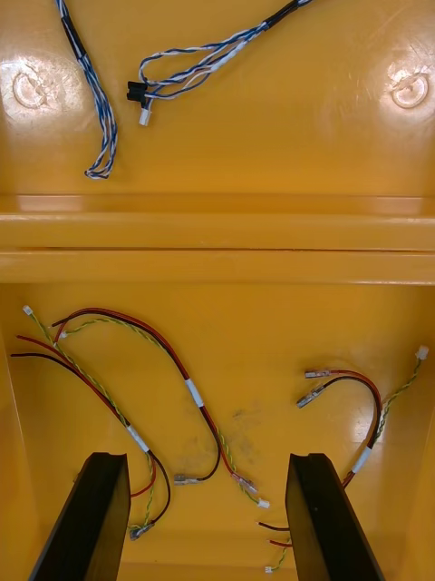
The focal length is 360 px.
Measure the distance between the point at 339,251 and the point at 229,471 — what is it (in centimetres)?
19.5

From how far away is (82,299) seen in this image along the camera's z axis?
23.1 cm

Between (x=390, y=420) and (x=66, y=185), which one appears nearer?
(x=66, y=185)

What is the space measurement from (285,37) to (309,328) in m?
0.166

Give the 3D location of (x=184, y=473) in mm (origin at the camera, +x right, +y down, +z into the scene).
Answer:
(-19, 139, 270)

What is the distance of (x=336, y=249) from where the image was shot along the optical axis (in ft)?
0.508

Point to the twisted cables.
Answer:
[97, 98]

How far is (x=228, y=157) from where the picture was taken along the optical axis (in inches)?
8.03

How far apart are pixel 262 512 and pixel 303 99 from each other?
0.292 m

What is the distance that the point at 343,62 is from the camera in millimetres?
188

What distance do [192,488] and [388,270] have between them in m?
0.220

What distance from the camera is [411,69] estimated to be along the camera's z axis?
18.9 centimetres

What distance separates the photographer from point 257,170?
8.10 inches

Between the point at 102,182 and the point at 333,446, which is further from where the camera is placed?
the point at 333,446

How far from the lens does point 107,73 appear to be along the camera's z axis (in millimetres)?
193

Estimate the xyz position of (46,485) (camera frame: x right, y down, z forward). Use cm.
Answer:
(-12.9, 15.4, 27.9)

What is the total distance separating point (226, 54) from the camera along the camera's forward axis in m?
0.187

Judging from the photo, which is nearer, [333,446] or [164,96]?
[164,96]
